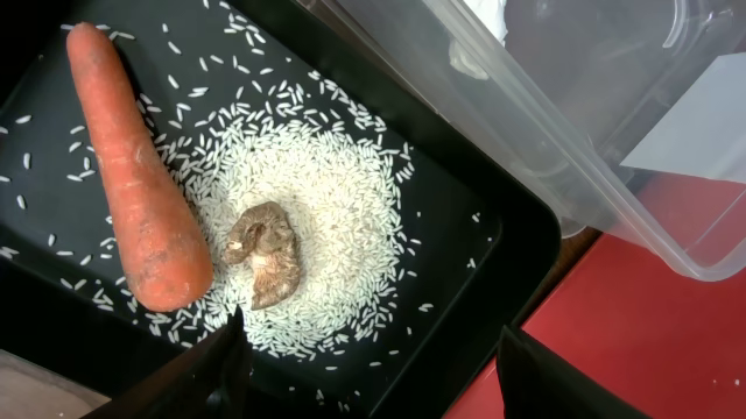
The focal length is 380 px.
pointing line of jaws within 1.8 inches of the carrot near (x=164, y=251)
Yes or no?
no
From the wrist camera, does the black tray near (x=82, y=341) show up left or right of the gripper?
left
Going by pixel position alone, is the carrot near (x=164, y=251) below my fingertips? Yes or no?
no
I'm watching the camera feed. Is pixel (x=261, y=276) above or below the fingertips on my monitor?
above
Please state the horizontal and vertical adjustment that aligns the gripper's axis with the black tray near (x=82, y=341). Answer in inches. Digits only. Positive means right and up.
[-5.3, -2.3]
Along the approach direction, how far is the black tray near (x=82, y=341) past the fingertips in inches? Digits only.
2.3
